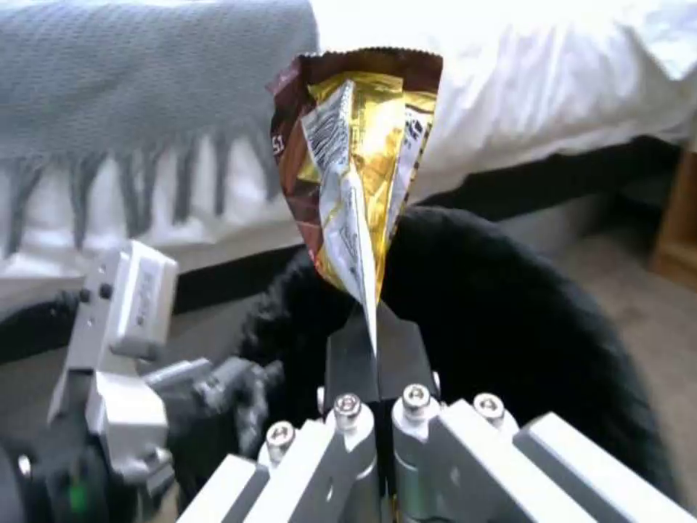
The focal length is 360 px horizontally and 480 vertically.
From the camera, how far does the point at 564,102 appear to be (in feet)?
2.344

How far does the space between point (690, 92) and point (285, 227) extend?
37.17 inches

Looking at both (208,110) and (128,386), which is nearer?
(128,386)

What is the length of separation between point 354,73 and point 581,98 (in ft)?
2.589

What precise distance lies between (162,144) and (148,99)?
44mm

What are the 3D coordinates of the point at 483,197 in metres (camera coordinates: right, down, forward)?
(0.291, -0.099, 0.756)

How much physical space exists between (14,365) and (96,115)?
12.97 inches

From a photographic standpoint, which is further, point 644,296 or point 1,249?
point 644,296

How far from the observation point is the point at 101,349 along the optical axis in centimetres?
18.7

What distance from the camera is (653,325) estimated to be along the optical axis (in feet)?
2.862

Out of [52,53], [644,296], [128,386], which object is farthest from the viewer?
[644,296]

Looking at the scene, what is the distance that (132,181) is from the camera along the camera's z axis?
0.459 metres

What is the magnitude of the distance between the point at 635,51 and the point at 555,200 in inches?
11.02

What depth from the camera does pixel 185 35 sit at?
0.453 m

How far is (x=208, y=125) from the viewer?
479 mm

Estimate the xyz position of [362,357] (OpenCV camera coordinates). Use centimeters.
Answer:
(0.5, 2.2, 10.8)

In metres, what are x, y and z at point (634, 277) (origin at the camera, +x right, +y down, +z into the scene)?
(0.848, 0.040, 1.040)

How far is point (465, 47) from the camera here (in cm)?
61.6

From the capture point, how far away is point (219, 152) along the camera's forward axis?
49.0 cm

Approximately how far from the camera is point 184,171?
48.0 centimetres

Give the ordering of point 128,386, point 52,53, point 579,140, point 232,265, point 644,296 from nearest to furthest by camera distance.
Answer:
point 128,386
point 52,53
point 232,265
point 579,140
point 644,296

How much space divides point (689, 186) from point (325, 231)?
122.5 centimetres

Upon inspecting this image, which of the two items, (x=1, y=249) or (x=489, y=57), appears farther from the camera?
(x=489, y=57)
